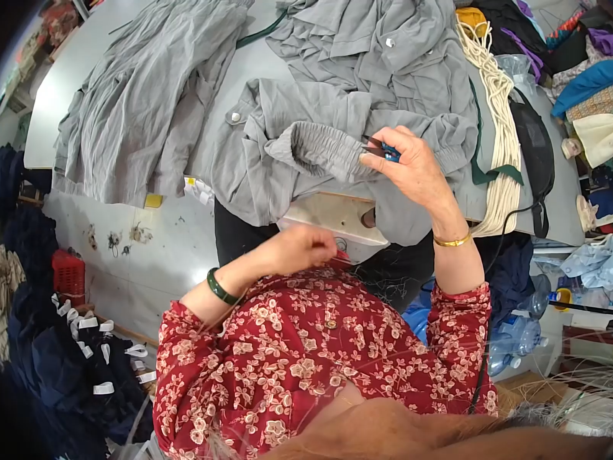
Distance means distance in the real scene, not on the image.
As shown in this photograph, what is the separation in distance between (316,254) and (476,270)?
0.230 m

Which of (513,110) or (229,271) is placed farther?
(513,110)

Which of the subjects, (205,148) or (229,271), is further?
(205,148)

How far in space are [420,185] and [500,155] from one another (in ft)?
1.241

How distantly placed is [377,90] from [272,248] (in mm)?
323

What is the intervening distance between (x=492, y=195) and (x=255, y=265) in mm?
469

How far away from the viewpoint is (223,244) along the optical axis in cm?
48.8

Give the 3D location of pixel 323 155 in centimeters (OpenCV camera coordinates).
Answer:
(2.1, -9.7, 29.9)

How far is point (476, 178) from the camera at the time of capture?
375mm

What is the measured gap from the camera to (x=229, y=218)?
466 millimetres

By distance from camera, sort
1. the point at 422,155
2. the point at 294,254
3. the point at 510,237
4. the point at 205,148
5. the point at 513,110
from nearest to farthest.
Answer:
the point at 422,155 → the point at 294,254 → the point at 205,148 → the point at 513,110 → the point at 510,237

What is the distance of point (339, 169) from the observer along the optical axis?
0.937ft

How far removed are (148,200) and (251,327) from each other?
1.140 meters

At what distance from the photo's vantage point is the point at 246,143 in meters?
0.320

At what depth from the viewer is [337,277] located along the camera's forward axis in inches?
18.71

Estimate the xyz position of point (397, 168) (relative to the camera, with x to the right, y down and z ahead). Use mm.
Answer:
(102, -70, 246)

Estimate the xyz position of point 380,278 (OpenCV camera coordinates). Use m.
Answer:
(0.169, 0.112, 0.515)

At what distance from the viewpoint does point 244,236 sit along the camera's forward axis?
48.8 cm

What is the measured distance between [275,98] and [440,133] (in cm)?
26.5

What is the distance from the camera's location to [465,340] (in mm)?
225

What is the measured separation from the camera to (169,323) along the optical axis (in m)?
0.283

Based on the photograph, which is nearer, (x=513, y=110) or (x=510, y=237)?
(x=513, y=110)

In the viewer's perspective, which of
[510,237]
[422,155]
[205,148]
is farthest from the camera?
[510,237]
